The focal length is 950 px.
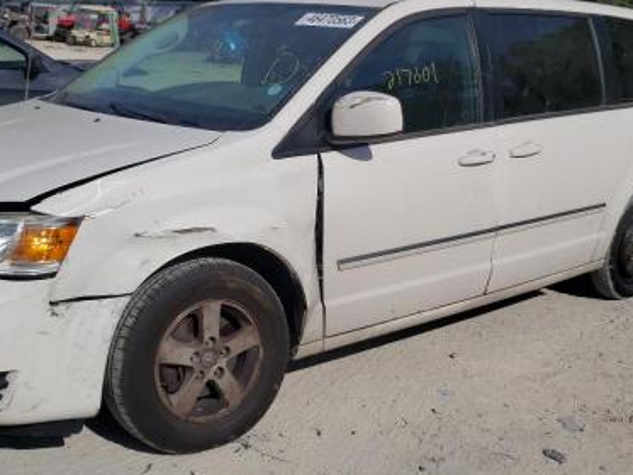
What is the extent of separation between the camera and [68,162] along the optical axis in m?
3.42

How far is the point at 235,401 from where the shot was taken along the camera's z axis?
146 inches

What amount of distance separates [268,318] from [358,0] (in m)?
1.60

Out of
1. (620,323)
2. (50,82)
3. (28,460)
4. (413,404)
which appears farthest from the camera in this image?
(50,82)

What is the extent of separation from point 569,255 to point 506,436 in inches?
57.0

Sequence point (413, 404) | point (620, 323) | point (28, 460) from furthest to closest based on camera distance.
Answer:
point (620, 323) → point (413, 404) → point (28, 460)

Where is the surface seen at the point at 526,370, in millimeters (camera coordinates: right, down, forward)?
(1026, 650, 4673)

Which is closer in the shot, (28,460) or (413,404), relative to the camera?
(28,460)

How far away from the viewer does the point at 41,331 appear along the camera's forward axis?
3.18m

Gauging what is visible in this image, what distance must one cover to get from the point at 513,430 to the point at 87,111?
7.60ft

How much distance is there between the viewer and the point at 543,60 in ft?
15.9

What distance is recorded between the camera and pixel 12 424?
3288 mm

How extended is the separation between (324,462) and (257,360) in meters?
0.47

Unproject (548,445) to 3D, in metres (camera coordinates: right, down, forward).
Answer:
(0.95, 0.85, 3.92)

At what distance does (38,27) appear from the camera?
36336 mm

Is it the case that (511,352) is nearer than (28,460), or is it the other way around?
(28,460)

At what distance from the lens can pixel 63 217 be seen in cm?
318

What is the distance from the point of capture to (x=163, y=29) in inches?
191

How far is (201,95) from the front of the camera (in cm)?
411

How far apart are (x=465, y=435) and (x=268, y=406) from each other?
0.83 meters

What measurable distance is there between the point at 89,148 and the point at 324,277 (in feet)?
3.51

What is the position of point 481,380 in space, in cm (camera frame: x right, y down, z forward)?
(78, 68, 451)

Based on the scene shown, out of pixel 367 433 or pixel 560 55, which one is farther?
pixel 560 55
